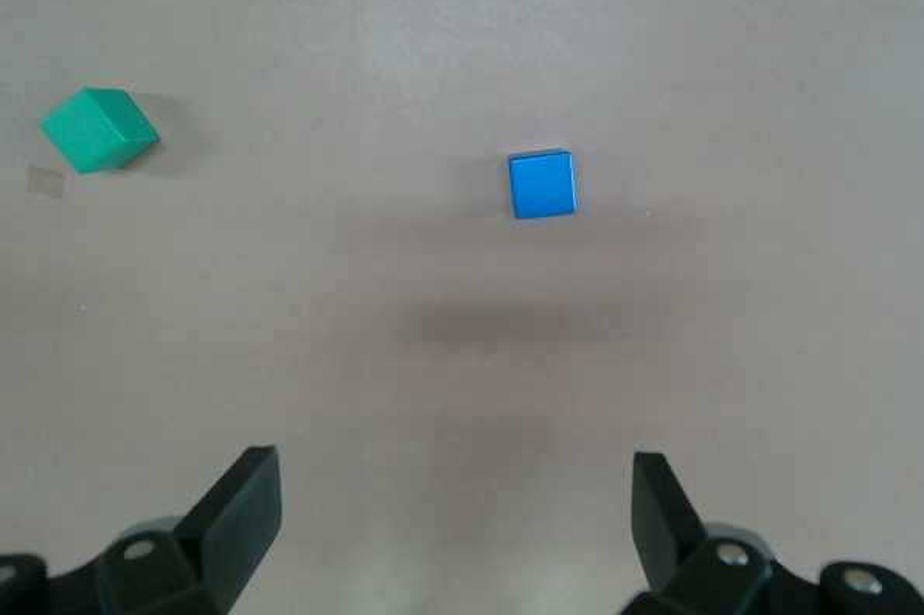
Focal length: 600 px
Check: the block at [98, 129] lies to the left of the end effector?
yes
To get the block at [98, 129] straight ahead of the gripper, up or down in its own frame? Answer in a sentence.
In the gripper frame, pointing straight at the block at [98, 129] requires the gripper to move up.
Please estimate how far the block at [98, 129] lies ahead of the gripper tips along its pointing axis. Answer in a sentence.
Ignoring sideways offset, the block at [98, 129] is ahead of the fingertips along the approach axis by 31.4 centimeters.
